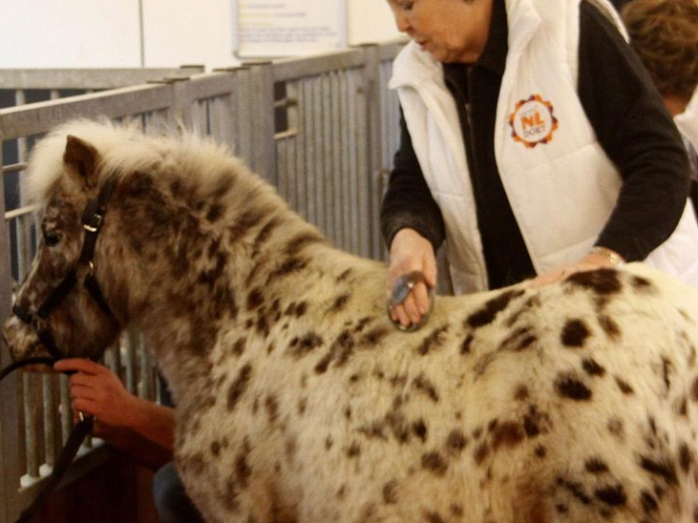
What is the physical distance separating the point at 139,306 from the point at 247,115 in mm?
1123

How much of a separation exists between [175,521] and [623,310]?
1.05m

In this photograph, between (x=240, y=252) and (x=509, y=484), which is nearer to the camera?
(x=509, y=484)

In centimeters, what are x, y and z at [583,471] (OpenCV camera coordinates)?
(33, 30, 193)

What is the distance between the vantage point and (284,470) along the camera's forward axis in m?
2.20

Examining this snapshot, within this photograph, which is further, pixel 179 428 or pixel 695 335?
pixel 179 428

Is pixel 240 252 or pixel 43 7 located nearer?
pixel 240 252

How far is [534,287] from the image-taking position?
2.07 metres

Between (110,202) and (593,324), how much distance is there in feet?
2.94

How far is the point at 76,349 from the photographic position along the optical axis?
98.3 inches

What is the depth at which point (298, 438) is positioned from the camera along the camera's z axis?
2176mm

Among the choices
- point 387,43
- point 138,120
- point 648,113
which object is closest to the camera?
point 648,113

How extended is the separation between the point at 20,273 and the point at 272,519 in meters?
0.81

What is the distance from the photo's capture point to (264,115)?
354cm

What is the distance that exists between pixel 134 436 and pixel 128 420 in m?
0.16

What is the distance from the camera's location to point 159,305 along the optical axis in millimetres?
2426

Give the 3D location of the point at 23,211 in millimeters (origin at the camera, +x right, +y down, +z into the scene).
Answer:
(-614, -95, 2606)

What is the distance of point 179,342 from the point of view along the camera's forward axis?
7.93 ft

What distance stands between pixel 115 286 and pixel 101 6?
393cm

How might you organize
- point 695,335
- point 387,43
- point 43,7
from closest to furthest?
point 695,335, point 387,43, point 43,7

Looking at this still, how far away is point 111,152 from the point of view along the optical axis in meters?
2.40

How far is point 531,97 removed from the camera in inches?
93.1

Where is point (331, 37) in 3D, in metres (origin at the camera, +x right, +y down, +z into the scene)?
(-0.07, -0.96, 5.88)
